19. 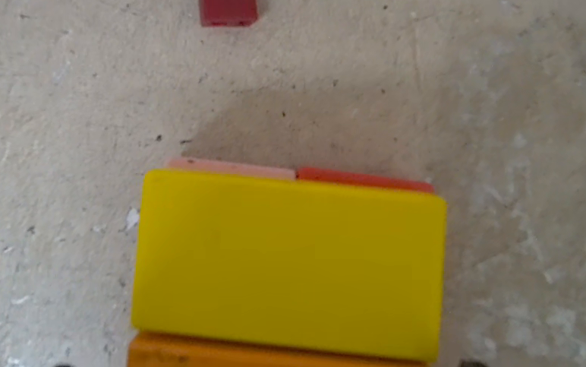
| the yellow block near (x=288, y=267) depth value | 10.0 centimeters |
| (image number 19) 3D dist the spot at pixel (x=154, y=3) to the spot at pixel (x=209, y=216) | 5.8 centimeters |
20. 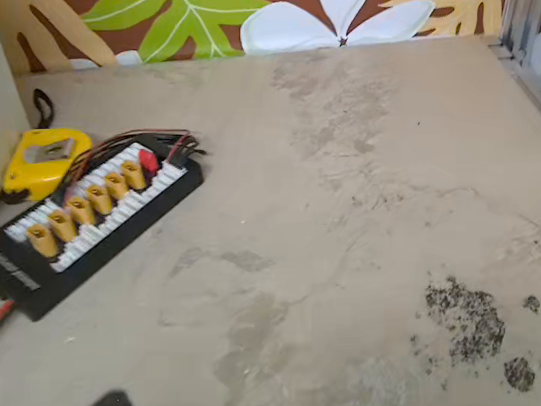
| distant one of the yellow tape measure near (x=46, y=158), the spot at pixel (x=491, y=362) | The yellow tape measure near (x=46, y=158) |
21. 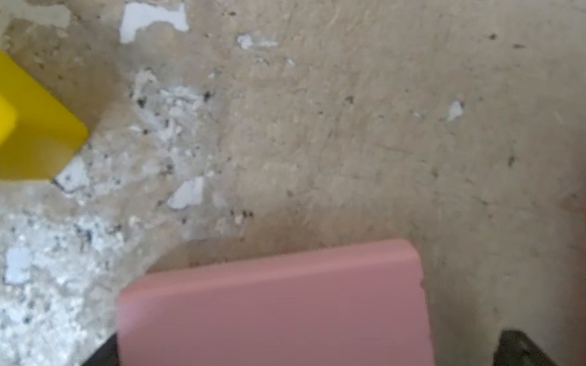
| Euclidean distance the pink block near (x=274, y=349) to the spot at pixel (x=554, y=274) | 6.6 centimeters |
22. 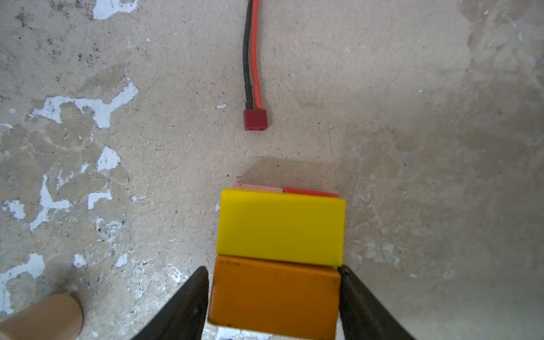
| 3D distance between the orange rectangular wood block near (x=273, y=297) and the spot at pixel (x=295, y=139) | 8.0 centimeters |
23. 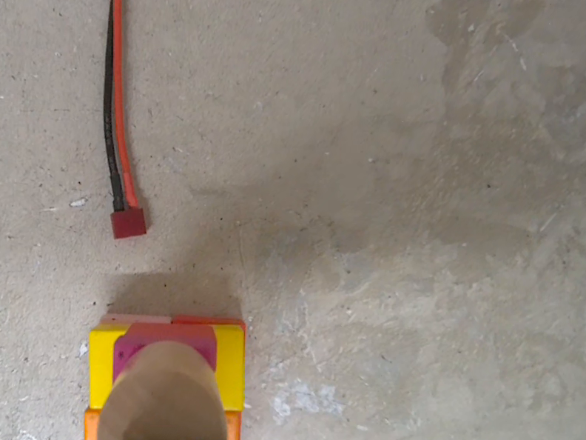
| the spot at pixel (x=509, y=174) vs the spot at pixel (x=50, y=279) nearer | The spot at pixel (x=50, y=279) |
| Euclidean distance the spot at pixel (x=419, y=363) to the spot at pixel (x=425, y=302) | 2.5 centimeters |
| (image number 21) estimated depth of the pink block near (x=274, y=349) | 9.1 centimeters |
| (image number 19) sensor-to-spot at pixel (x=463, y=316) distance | 13.1 centimeters |
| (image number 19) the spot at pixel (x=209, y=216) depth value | 9.9 centimeters |
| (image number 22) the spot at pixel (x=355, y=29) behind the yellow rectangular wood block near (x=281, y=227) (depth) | 3.7 centimeters |
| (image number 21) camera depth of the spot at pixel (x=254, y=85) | 10.3 centimeters |
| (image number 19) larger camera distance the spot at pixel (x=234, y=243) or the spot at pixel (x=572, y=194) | The spot at pixel (x=572, y=194) |
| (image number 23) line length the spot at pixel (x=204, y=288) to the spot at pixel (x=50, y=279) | 6.7 centimeters |
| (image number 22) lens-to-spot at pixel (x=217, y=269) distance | 8.6 centimeters |
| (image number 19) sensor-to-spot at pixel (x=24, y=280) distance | 12.7 centimeters |
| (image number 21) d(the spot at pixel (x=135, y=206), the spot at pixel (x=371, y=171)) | 5.4 centimeters |
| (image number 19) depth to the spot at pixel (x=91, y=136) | 12.6 centimeters |
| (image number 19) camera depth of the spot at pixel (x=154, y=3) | 12.5 centimeters |
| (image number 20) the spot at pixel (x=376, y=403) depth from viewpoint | 29.2 centimeters |
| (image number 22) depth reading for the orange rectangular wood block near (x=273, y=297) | 8.4 centimeters |
